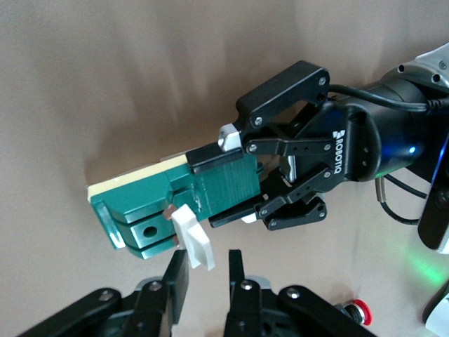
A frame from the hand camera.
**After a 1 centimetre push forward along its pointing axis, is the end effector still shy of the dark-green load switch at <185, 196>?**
yes

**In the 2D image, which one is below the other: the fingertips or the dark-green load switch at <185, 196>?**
The fingertips appear below the dark-green load switch at <185, 196> in the 2D image.

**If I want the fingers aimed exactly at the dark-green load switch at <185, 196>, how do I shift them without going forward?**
Just 1.7 centimetres to the left and 3.7 centimetres up.

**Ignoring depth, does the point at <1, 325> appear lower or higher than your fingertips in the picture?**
In the picture, the point at <1, 325> appears lower than the fingertips.

